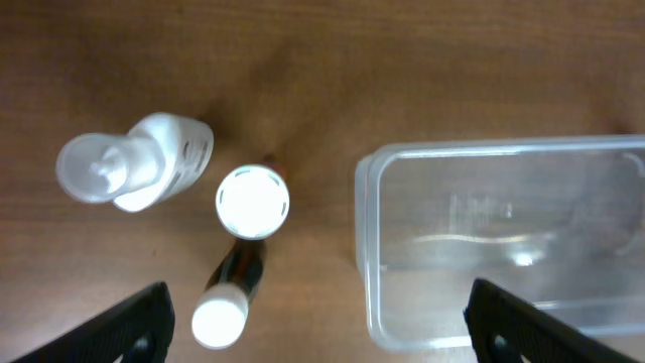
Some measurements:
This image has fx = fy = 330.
* **estimated depth of the white bottle at (x=131, y=169) (meters):** 0.151
* **Aim at the white bottle at (x=131, y=169) image vertical direction:** up
* **the white cap at (x=252, y=197) L/R:** left
* **the white cap at (x=252, y=197) depth estimate (meters):** 0.155
* **left or right the white bottle at (x=131, y=169):** left
